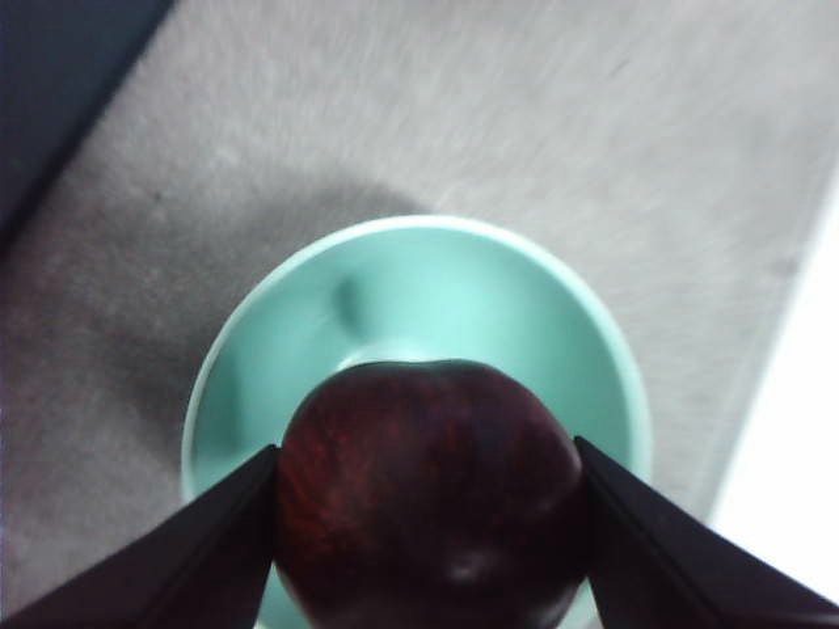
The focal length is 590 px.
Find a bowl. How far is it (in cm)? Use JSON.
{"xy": [400, 287], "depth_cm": 18.5}
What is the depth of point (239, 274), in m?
0.199
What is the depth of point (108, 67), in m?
0.191
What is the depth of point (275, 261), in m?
0.203
